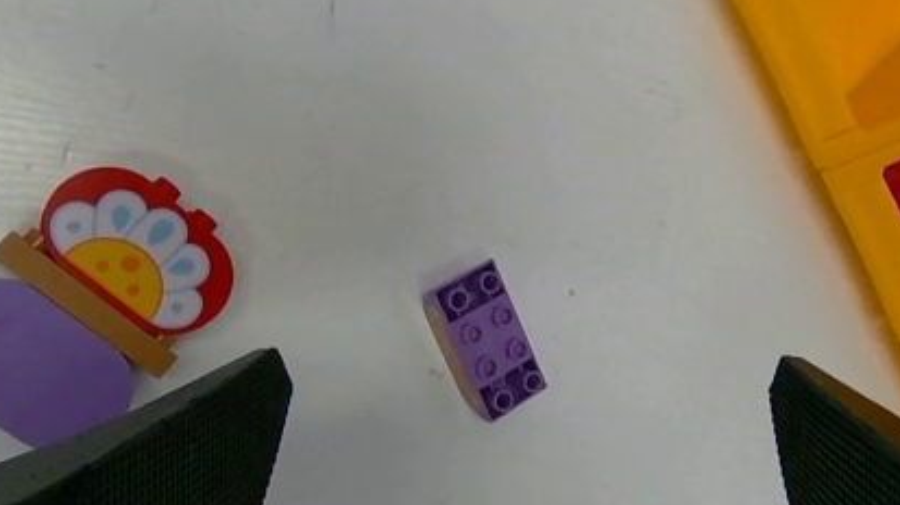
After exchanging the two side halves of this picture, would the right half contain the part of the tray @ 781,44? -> no
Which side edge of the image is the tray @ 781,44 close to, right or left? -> right
